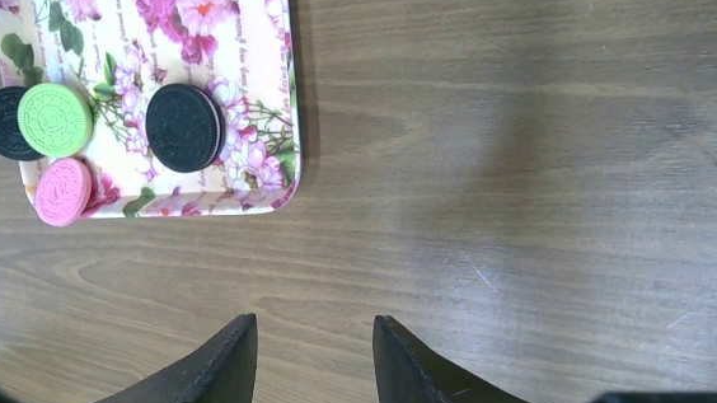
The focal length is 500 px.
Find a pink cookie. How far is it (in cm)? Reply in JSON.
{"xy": [65, 184], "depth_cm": 31.1}
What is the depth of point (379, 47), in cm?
21.8
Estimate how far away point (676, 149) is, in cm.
17.7
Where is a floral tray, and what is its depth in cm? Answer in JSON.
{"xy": [111, 19], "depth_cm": 27.8}
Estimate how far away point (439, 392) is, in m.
0.085
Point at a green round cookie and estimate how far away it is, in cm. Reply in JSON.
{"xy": [54, 117], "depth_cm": 29.8}
